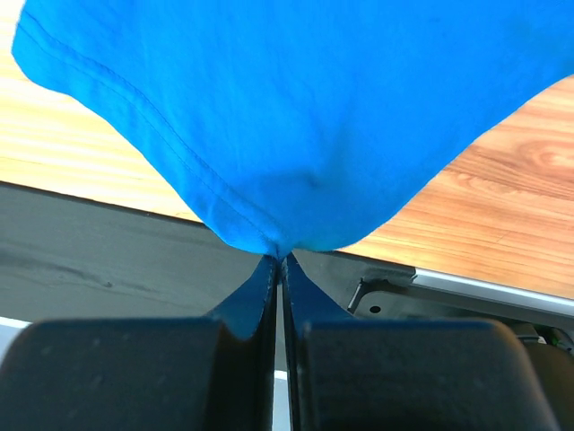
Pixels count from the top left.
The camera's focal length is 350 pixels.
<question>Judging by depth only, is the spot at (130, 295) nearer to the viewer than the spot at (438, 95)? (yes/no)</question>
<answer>No.</answer>
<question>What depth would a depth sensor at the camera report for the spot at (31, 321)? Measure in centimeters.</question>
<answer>24.4 cm.</answer>
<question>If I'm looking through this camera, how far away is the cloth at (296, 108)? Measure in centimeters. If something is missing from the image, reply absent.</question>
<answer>14.1 cm.</answer>
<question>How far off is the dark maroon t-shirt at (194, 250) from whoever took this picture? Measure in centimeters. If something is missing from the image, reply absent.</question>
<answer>absent</answer>
